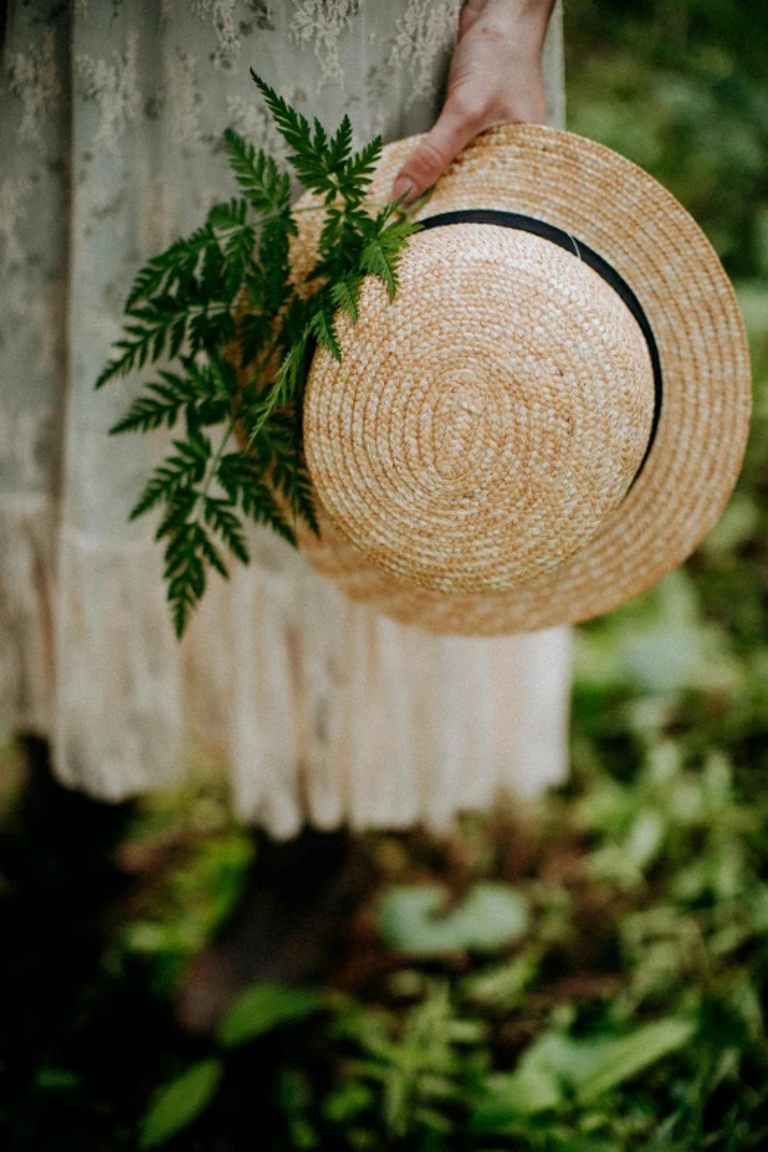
Operator: From where the camera sits, does the hat crown lie nearer than the broad green leaf at x=576, y=1071?
Robot: Yes
Operator: Let me check the distance from the broad green leaf at x=576, y=1071 to the point at x=33, y=255. Round it.
Robot: Looks like 30 in.
Operator: what depth is the straw hat at
Round it.
Robot: Roughly 24 in from the viewpoint.
Operator: Looking at this photo, is the green foliage at x=259, y=328 or the point at x=474, y=737 farther from where the picture was taken?
Robot: the point at x=474, y=737
